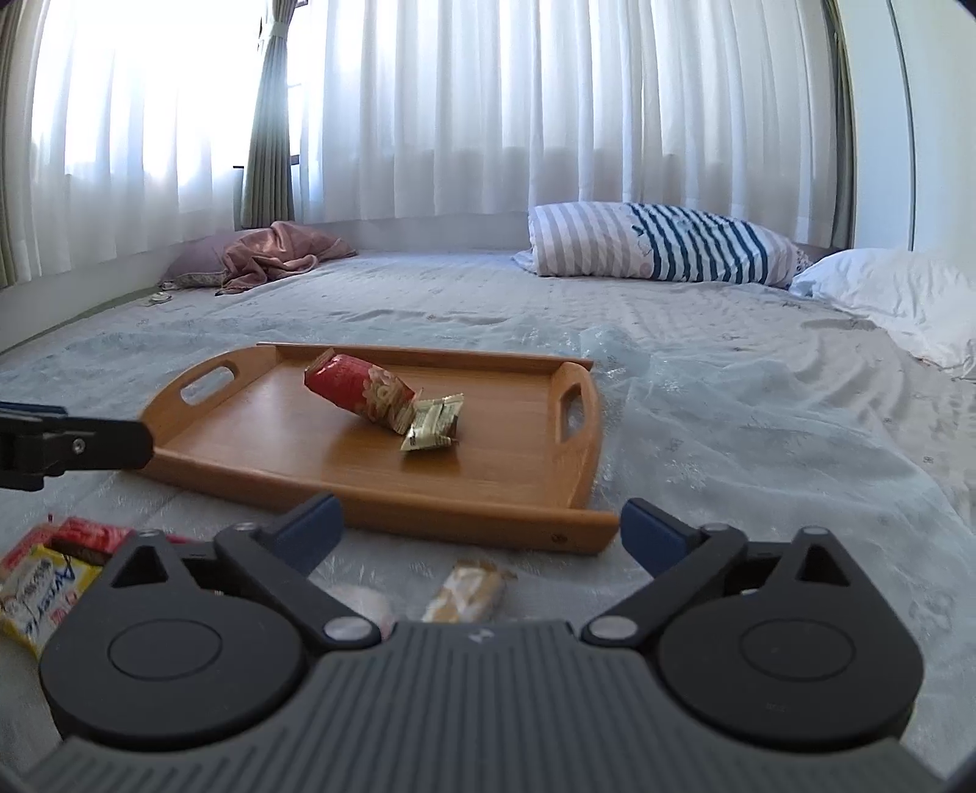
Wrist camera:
**Which way sideways should the bed cover at pixel (764, 411) move so that it sits halfway across the photo horizontally?**
Left.

**For the red-labelled biscuit packet at pixel (357, 387) to reach the location of the bed cover at pixel (764, 411), what distances along the camera's left/right, up/down and forward/back are needed? (Unit: meters) No need to be exact.**
Right: 0.34 metres, down: 0.02 metres and forward: 0.02 metres.

**In terms of width, is the red-labelled biscuit packet larger than 0.07 metres? Answer yes or no.**
No.

